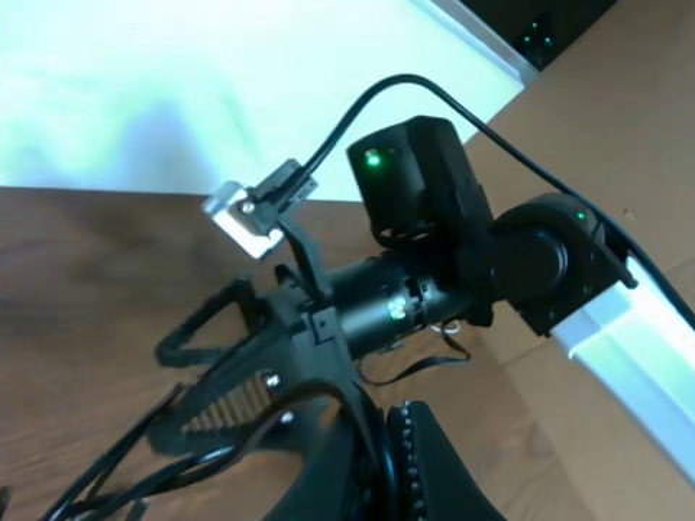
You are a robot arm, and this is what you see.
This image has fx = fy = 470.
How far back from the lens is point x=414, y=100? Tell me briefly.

From the lens, point x=414, y=100 is about 28.1 inches away.

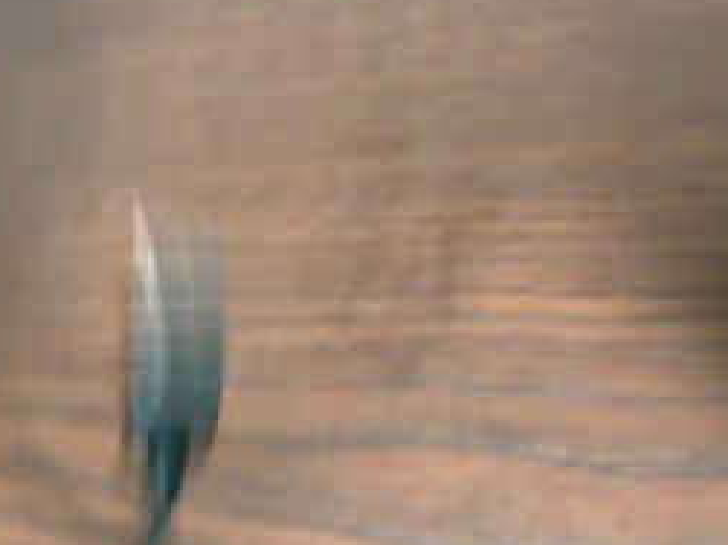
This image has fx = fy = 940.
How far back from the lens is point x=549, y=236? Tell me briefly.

From the lens, point x=549, y=236 is about 9.0 inches away.

